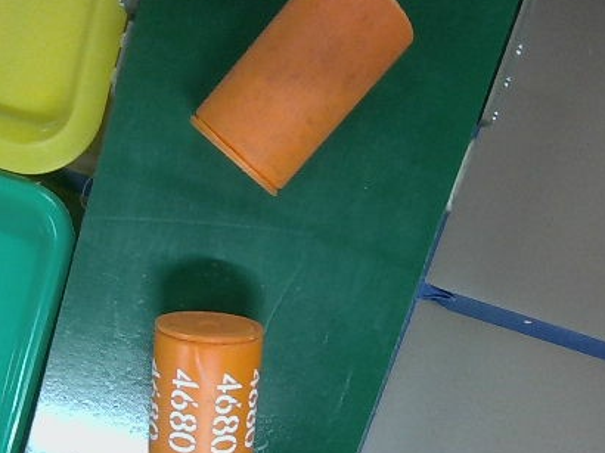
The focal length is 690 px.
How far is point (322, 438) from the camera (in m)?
0.314
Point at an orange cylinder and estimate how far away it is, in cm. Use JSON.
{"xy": [207, 353], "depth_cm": 26.5}
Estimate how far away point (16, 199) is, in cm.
34.0
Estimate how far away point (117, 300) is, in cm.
30.2
